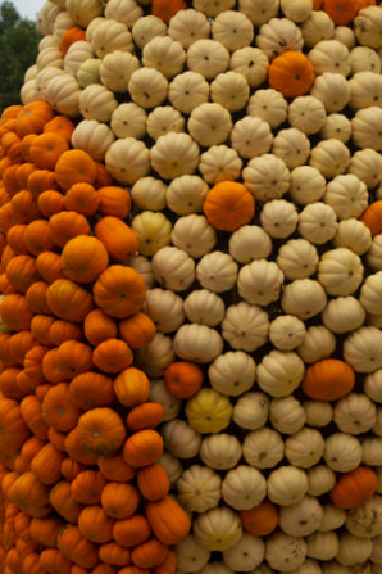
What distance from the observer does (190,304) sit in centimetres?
361

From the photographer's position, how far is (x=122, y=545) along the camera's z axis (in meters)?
3.50

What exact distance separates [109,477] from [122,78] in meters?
1.27

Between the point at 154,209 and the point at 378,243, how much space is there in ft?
2.31

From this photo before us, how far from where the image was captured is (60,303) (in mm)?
3519

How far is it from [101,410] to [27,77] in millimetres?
1566

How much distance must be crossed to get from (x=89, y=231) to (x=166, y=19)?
0.81 m

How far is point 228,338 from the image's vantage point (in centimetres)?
360

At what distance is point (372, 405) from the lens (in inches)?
143

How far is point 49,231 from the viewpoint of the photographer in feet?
11.9

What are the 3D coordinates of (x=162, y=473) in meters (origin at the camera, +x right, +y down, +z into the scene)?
(-0.08, 0.54, 3.50)

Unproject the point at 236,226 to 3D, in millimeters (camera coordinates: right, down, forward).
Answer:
(139, -184, 3648)

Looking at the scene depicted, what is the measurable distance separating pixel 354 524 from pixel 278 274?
81cm

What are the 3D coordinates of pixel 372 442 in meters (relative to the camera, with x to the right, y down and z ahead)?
(0.56, 0.48, 3.67)

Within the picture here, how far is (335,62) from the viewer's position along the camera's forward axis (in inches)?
154

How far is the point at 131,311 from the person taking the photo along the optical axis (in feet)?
11.5

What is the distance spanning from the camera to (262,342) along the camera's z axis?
11.8ft

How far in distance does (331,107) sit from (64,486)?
1455mm
